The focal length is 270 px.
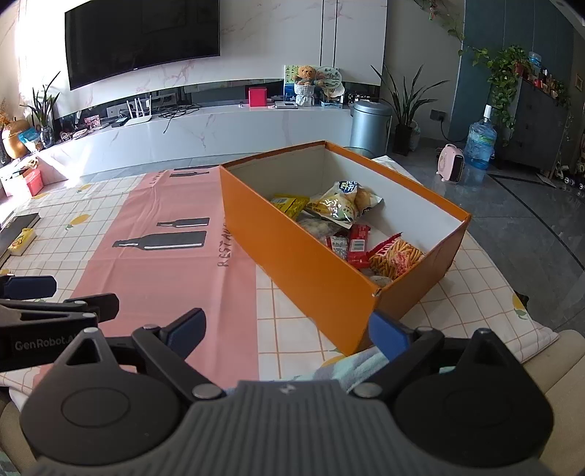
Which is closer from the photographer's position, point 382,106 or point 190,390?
point 190,390

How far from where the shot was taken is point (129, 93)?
5.197 ft

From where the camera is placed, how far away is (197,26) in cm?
129.5

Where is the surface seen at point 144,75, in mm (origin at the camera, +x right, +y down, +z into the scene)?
(-1066, -1264, 1522)

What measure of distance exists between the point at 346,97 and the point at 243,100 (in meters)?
0.77

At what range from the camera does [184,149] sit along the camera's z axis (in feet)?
5.67

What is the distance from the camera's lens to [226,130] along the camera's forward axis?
169.7cm

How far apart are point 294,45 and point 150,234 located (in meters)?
1.82

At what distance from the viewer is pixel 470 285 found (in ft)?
1.20

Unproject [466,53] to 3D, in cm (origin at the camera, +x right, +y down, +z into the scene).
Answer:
(155.7, -169.2, 155.6)

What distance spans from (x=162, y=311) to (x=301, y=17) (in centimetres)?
203.8

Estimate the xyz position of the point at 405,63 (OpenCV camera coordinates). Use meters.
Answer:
(0.935, -1.471, 1.684)

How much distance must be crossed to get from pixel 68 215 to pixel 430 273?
29.06 inches

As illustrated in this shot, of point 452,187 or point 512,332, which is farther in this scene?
point 452,187

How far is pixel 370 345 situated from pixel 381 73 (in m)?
2.15

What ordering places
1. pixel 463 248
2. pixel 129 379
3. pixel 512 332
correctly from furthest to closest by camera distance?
pixel 463 248 > pixel 512 332 > pixel 129 379

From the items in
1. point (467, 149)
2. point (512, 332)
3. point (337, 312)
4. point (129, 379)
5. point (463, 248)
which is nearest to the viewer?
point (129, 379)

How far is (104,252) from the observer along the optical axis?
409mm

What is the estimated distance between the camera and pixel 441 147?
2.17 m

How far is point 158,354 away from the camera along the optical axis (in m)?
0.07

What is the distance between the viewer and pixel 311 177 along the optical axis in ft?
1.70

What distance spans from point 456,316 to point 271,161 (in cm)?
37.4

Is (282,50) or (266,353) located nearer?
(266,353)
